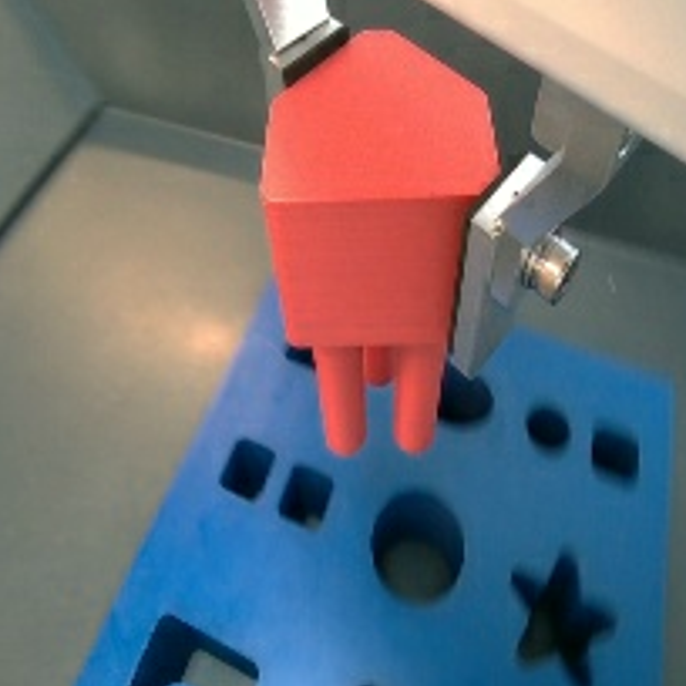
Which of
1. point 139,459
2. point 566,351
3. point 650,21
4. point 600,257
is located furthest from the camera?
point 600,257

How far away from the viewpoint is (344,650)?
219 millimetres

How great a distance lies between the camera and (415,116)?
0.12 metres

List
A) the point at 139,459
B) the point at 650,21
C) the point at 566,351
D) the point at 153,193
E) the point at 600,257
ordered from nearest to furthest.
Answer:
the point at 650,21 < the point at 566,351 < the point at 139,459 < the point at 600,257 < the point at 153,193

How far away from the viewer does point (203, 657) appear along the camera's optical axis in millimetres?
266

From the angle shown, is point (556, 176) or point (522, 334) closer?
point (556, 176)

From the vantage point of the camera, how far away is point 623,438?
259 millimetres

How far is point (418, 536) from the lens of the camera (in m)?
0.28

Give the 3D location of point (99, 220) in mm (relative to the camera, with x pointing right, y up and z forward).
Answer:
(-196, 74, 431)

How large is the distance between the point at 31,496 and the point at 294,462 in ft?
0.58

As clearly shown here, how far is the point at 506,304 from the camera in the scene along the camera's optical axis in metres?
0.12

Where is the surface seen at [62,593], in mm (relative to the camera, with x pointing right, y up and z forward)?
(-155, -104, 290)

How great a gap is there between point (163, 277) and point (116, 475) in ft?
0.40

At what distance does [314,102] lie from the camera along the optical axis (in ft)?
0.40

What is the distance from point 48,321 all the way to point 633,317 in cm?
41.1

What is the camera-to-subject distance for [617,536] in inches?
9.15

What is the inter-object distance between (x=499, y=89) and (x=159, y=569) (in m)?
0.29

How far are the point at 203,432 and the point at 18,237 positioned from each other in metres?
0.26

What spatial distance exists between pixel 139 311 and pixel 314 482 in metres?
0.19

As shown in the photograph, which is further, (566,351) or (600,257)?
(600,257)

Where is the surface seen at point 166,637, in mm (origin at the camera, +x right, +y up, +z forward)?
(-81, -101, 239)

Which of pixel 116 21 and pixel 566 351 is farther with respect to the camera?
pixel 116 21

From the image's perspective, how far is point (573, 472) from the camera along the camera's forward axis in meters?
0.25
